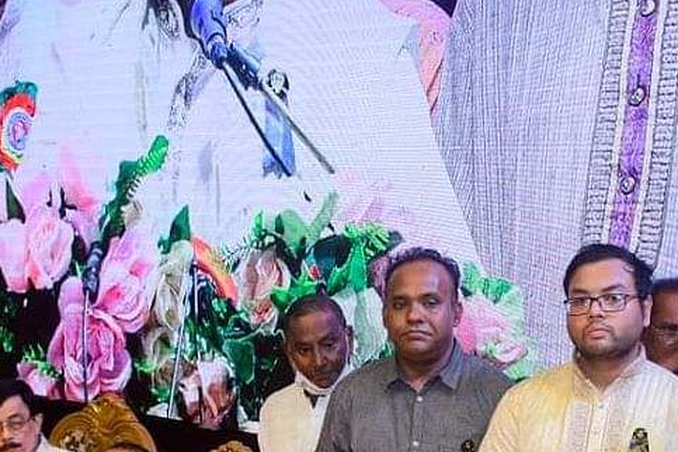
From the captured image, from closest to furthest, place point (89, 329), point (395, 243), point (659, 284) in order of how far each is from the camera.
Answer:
point (659, 284), point (395, 243), point (89, 329)

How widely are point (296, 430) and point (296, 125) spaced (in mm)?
1218

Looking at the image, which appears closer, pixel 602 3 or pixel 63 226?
pixel 602 3

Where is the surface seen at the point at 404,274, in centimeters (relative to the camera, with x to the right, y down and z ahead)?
(17, 12, 317)

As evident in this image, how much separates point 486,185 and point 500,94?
28 cm

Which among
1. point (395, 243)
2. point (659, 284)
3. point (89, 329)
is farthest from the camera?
point (89, 329)

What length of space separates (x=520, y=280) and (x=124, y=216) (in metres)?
2.02

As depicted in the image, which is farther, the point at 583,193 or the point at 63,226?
the point at 63,226

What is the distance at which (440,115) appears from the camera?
13.0ft

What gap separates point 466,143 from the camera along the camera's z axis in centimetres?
389

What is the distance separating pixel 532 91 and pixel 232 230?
1.40 metres

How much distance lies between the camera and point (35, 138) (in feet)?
18.7

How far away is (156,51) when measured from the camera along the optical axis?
5049 mm

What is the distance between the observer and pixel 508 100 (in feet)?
12.4

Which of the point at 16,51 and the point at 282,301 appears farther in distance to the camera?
the point at 16,51

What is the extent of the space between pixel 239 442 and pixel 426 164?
1.08 m

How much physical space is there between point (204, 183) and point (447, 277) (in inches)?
70.9

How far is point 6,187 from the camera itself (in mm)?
5836

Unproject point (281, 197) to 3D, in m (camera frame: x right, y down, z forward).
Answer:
(-0.20, -0.10, 4.47)

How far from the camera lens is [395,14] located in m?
4.11

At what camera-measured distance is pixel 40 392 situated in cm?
555

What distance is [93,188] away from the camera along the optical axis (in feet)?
17.4

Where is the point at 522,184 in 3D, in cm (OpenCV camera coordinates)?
(55, -12, 371)
